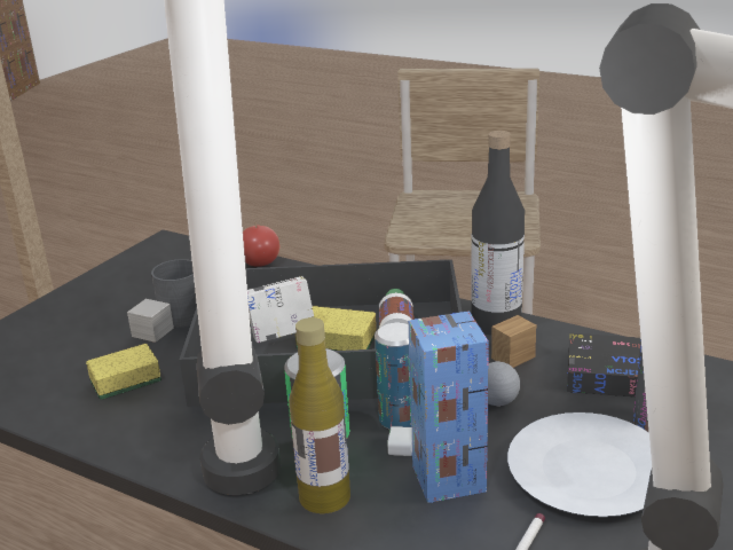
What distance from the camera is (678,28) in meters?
0.661

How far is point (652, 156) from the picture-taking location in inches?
27.78

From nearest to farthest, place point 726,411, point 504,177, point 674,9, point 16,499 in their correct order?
1. point 674,9
2. point 726,411
3. point 504,177
4. point 16,499

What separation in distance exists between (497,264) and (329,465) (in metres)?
0.440

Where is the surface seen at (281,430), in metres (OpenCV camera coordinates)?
(-0.110, 0.200, 1.206)

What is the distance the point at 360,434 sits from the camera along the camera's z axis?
1.188 meters

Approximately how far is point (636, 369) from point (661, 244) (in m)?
0.531

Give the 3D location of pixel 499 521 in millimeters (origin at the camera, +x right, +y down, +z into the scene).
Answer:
(148, 274, 1033)

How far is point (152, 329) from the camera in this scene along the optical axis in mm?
1407

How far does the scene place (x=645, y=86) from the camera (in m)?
0.674

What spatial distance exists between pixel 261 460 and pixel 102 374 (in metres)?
0.313

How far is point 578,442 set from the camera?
45.03 inches

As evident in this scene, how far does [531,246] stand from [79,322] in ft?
4.659

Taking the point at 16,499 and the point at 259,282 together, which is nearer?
the point at 259,282

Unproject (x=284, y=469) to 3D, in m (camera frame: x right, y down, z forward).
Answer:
(-0.099, 0.236, 1.135)

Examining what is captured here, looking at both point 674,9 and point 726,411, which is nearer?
point 674,9

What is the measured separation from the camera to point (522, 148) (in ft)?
9.324

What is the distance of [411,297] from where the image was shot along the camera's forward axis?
147.8cm

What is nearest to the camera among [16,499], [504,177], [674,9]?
[674,9]

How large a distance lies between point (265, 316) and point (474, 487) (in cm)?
40.6

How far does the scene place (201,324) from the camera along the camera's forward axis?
1024 mm

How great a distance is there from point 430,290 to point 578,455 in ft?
1.409

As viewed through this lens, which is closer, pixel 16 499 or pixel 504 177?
pixel 504 177
